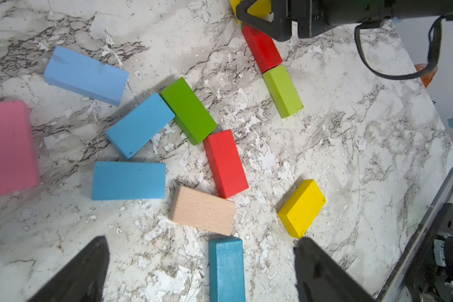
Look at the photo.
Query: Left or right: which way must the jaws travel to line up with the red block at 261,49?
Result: Right
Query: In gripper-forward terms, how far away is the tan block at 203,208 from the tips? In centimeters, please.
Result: 8.6 cm
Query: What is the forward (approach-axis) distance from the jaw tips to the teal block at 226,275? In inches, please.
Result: 2.3 in
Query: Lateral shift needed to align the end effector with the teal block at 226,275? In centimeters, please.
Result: 2.3 cm to the right
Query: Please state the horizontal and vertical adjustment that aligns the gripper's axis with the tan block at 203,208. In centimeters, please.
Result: 0.3 cm to the right and 7.4 cm down
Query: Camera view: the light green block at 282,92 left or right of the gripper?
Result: Right
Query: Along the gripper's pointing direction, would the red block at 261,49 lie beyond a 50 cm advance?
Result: No
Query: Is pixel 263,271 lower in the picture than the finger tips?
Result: Yes
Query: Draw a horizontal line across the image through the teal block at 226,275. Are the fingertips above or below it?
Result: Above
